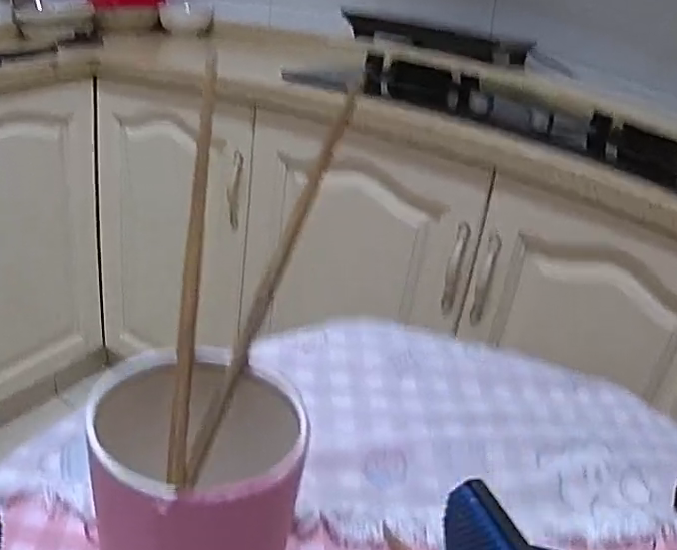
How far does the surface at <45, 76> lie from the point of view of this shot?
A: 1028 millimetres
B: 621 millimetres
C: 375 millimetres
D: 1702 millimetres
A
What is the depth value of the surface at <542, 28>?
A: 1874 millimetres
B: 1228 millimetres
B
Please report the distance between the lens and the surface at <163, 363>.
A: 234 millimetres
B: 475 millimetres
A
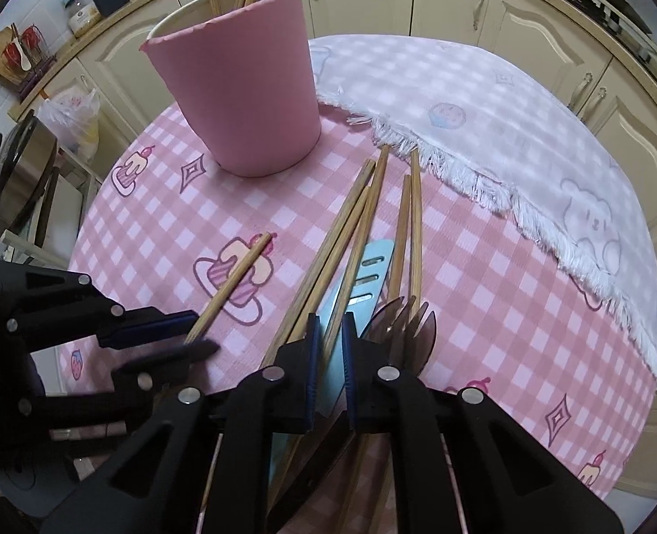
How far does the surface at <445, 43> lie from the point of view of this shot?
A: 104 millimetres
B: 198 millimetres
B
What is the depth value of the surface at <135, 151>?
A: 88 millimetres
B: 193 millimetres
B
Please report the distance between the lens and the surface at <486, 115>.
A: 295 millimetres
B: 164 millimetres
B
